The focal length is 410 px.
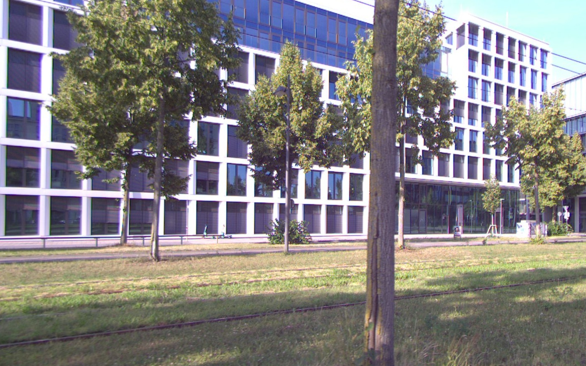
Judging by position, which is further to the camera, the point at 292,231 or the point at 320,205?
the point at 320,205

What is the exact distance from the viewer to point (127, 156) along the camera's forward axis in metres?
23.1

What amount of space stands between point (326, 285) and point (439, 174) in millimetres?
45924

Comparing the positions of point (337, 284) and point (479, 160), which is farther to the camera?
point (479, 160)

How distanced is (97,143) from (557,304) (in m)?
20.7

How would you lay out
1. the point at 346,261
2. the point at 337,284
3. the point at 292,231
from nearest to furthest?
1. the point at 337,284
2. the point at 346,261
3. the point at 292,231

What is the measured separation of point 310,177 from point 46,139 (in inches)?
904

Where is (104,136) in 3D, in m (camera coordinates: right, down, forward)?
(-9.30, -2.16, 21.26)

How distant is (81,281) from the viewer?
342 inches

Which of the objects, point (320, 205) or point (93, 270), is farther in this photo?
point (320, 205)

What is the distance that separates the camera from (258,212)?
130ft

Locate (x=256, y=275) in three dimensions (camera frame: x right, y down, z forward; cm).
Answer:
(-85, 212, 976)

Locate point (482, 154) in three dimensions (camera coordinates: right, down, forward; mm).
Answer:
(25726, -3812, 54351)

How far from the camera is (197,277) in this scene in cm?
928

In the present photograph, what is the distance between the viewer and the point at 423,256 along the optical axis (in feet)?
46.7

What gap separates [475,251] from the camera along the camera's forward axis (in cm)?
1626

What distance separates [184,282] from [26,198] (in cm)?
2868

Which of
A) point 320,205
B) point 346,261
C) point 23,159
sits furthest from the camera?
point 320,205

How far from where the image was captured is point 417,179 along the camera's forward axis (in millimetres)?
51788

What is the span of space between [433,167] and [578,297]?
45.6 m

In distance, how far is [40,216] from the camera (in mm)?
31715

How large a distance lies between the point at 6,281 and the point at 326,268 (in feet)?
23.4

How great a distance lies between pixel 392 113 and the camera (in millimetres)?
3081
